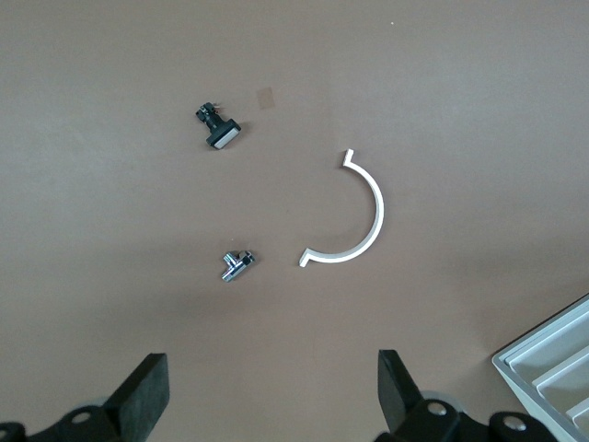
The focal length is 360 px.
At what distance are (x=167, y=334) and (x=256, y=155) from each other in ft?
1.10

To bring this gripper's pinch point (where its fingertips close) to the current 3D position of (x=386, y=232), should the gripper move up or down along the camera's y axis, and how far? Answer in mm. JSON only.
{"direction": "up", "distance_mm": 50}

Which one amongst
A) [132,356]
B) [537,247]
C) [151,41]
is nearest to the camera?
[151,41]

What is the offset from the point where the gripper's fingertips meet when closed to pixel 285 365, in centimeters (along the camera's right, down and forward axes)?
(-0.9, 17.5, 43.9)

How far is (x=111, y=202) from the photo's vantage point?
1.853 feet

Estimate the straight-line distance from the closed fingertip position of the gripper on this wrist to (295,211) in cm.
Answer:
40.7

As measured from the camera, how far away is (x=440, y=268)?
573mm

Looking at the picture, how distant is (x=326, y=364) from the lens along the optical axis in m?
0.60

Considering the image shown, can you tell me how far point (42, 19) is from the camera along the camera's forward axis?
525 mm

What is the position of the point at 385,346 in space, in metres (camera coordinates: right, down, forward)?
(0.147, 0.203, 0.595)

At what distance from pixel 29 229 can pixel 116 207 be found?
14.9cm

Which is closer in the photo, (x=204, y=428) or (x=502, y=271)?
(x=502, y=271)

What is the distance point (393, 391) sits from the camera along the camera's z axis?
124 mm

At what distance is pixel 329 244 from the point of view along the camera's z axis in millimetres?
570

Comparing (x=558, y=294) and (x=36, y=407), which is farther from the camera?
(x=36, y=407)

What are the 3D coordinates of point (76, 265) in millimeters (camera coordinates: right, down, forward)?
(-362, 67, 581)

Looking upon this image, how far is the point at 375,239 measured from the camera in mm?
568

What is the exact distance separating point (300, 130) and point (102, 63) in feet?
1.03

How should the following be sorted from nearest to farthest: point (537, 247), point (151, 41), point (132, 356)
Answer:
point (151, 41) < point (537, 247) < point (132, 356)

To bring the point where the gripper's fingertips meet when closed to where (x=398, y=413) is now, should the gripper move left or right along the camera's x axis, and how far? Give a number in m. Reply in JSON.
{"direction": "right", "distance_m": 0.045}

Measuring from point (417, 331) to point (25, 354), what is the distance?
0.67 metres

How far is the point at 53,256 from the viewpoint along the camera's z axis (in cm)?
57.9

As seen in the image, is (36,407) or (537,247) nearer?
(537,247)

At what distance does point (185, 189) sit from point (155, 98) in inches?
5.63

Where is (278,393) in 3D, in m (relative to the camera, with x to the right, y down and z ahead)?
(-0.033, 0.290, 0.611)

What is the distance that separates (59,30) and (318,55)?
1.274 ft

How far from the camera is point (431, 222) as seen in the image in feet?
1.84
